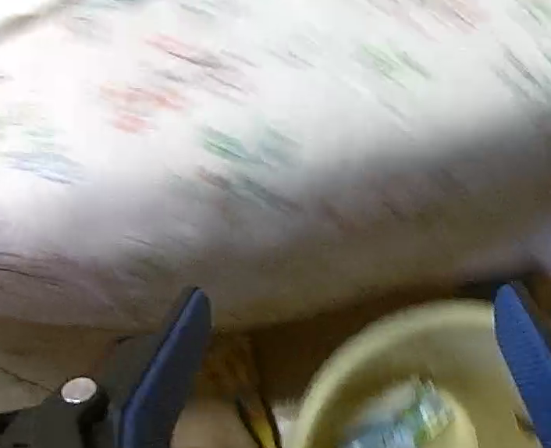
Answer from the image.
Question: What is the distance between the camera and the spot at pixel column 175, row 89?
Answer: Approximately 188 millimeters.

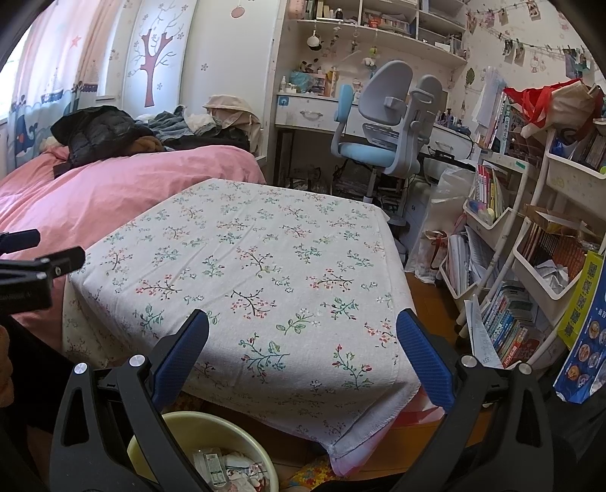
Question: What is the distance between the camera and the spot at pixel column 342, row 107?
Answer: Approximately 869 millimeters.

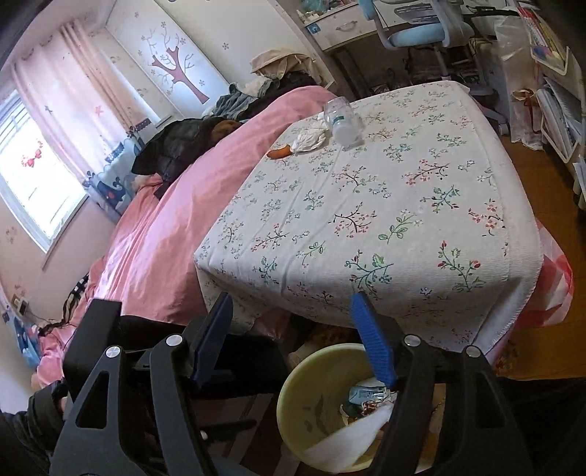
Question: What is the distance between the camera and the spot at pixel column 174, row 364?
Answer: Approximately 61 millimeters.

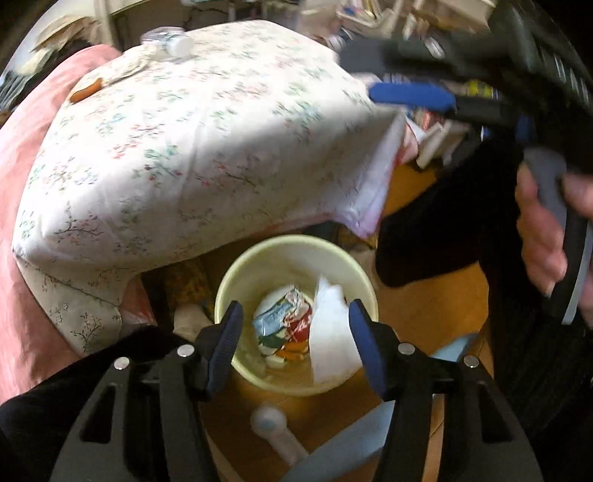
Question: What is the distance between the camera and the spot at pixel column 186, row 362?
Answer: Approximately 64 millimeters.

